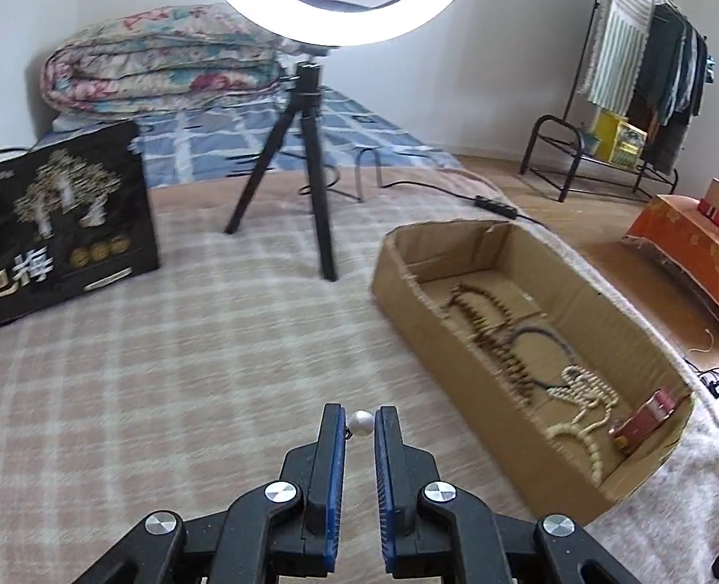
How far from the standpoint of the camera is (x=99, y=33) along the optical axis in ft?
2.118

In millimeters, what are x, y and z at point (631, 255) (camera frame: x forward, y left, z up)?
(1392, -1192, 181)

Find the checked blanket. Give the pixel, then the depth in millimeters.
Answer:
[105, 394], 220 millimeters

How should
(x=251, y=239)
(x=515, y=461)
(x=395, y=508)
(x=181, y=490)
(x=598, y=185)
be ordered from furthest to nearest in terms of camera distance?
(x=598, y=185) → (x=251, y=239) → (x=515, y=461) → (x=181, y=490) → (x=395, y=508)

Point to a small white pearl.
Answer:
(362, 422)

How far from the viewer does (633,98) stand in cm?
169.4

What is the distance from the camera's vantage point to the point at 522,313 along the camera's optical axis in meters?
0.348

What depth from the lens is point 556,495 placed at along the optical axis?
0.579ft

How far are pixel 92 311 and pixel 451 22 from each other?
6.138ft

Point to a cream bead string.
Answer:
[588,400]

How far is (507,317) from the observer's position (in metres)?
0.331

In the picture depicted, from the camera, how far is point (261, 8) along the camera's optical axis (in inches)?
8.94

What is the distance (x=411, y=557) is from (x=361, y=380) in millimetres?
211

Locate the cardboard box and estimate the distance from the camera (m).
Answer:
(575, 475), 0.161 m

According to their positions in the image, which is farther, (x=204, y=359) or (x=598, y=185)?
(x=598, y=185)

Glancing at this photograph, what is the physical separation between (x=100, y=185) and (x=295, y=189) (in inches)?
10.99

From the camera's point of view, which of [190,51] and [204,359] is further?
[190,51]

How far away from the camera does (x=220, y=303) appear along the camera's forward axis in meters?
0.311

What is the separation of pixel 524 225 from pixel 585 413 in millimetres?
337

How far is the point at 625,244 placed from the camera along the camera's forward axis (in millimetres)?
1462

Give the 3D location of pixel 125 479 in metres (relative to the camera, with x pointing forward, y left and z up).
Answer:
(0.178, 0.139, -0.108)
